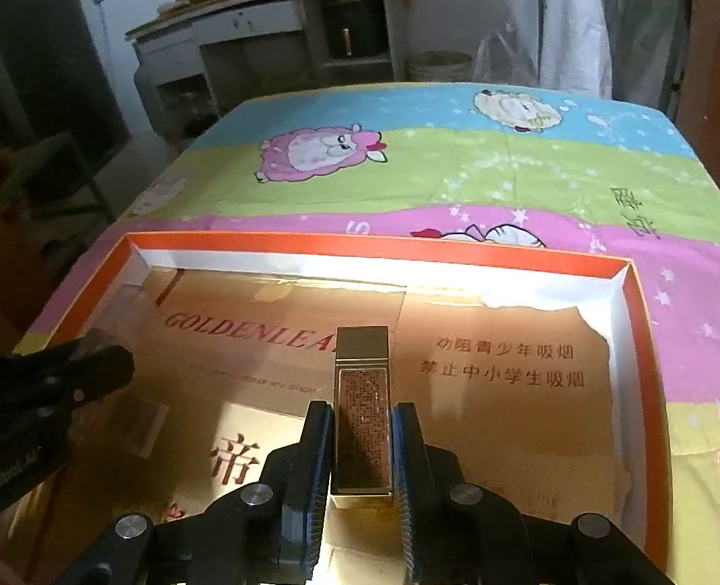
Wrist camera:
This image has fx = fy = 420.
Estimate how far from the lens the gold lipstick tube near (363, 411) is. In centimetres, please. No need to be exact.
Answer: Around 12 cm.
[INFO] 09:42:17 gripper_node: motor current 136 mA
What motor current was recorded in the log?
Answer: 136 mA
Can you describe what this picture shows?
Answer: A black gripper holds a small gold tube over an open box with an orange rim and gold cardboard inside, on a colourful cloth with cartoon sheep.
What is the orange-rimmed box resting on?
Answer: The orange-rimmed box is on a colourful cloth with cartoon animals.
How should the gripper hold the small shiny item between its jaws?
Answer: Hold it gently but firmly by its sides so it doesn't slip or get scratched.
